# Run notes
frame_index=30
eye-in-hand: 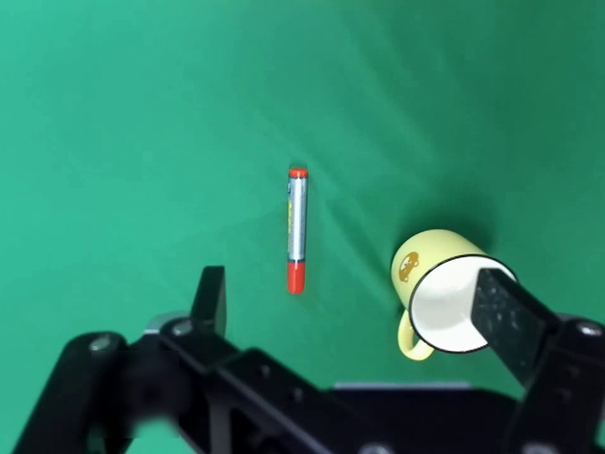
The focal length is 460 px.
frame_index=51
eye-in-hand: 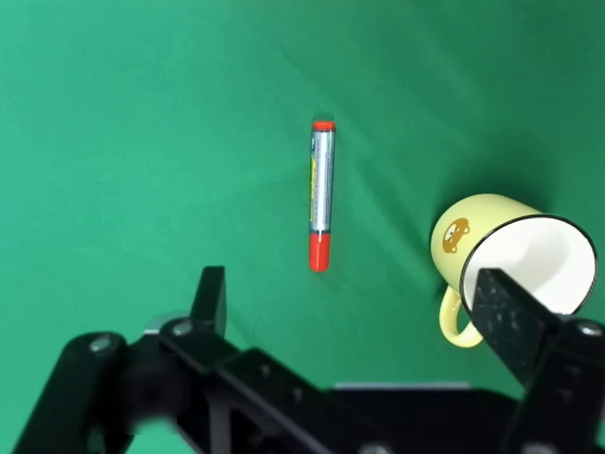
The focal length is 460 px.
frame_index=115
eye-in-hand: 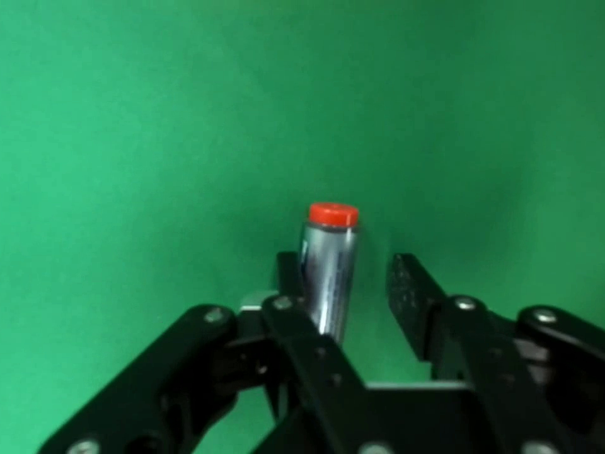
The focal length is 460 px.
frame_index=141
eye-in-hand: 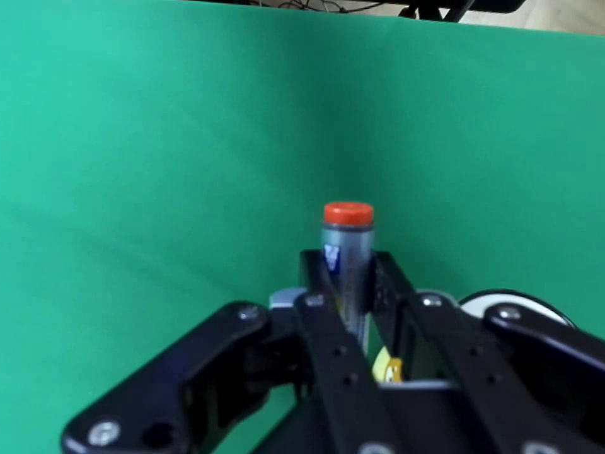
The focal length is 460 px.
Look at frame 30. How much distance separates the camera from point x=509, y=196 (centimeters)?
47.0
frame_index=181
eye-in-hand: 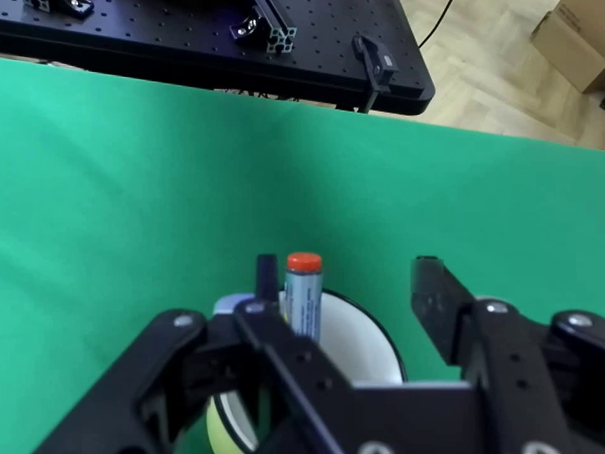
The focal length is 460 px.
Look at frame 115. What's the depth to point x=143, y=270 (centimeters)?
16.4
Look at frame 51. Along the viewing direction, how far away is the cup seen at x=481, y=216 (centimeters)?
36.0
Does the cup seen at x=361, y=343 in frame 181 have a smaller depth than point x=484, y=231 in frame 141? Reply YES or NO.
YES
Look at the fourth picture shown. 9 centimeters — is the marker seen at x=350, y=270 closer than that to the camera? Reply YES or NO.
NO
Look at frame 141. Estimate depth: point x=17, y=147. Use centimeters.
29.0
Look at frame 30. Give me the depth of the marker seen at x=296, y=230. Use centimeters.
45.1
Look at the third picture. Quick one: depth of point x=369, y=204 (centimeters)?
17.3
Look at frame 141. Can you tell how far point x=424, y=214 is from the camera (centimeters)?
34.6
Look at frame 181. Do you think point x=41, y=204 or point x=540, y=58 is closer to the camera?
point x=41, y=204
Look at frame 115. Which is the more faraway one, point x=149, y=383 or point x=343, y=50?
point x=343, y=50
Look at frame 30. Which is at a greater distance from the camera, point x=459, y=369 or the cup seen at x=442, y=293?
point x=459, y=369
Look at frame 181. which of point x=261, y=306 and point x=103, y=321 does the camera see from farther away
point x=103, y=321
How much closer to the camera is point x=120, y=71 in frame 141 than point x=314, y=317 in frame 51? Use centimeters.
10.4
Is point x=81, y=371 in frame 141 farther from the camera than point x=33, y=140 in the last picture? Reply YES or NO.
NO
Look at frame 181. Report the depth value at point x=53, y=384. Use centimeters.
25.9
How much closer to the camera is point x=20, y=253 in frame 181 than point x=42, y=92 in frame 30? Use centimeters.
10.0
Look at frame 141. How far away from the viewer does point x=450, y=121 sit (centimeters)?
38.5
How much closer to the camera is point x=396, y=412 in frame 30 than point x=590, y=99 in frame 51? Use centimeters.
29.9
